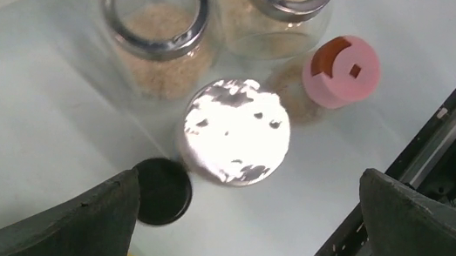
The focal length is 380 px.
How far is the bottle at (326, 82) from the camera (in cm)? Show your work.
Real span ≈ 4.4 cm
Opposite edges: (312, 51), (339, 108)
Apparent span = sqrt((339 - 312)^2 + (108 - 51)^2) = 63 px
Depth = focal length * real span / apparent span = 380 * 4.4 / 63 = 26.5 cm
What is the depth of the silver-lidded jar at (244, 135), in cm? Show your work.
Real span ≈ 5.7 cm
Opposite edges: (186, 107), (285, 156)
Apparent span = sqrt((285 - 186)^2 + (156 - 107)^2) = 110 px
Depth = focal length * real span / apparent span = 380 * 5.7 / 110 = 19.7 cm
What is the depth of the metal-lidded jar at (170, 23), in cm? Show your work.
Real span ≈ 6.8 cm
Opposite edges: (101, 32), (209, 18)
Apparent span = sqrt((209 - 101)^2 + (32 - 18)^2) = 109 px
Depth = focal length * real span / apparent span = 380 * 6.8 / 109 = 23.7 cm
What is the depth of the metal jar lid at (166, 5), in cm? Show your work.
Real span ≈ 6.7 cm
Opposite edges: (99, 5), (208, 5)
Apparent span = 208 - 99 = 109 px
Depth = focal length * real span / apparent span = 380 * 6.7 / 109 = 23.4 cm
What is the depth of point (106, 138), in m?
0.317
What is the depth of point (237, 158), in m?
0.190
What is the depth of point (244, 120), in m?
0.194
